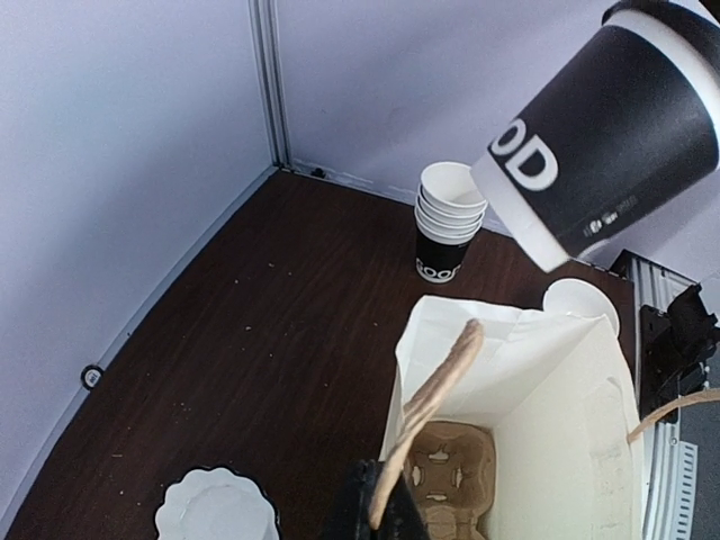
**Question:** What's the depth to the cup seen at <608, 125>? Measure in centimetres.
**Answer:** It's roughly 11.1 centimetres from the lens.

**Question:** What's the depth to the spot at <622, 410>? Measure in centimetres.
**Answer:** It's roughly 19.1 centimetres from the lens.

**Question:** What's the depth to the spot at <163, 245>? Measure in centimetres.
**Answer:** It's roughly 54.1 centimetres from the lens.

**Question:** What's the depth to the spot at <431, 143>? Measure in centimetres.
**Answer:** It's roughly 61.5 centimetres from the lens.

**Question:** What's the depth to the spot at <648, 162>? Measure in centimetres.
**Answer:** It's roughly 11.0 centimetres from the lens.

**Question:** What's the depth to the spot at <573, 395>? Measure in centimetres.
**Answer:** It's roughly 24.9 centimetres from the lens.

